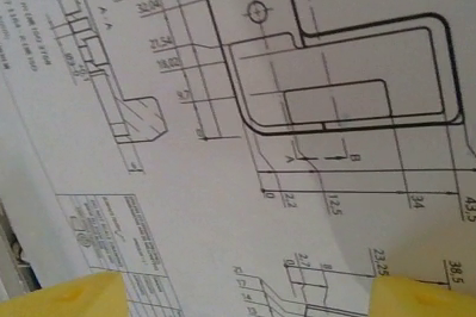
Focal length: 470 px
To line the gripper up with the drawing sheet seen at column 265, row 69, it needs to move 0.3 cm right.
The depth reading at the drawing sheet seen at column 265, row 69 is 8.5 cm.
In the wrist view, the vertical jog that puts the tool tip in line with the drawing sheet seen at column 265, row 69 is 4.4 cm up.
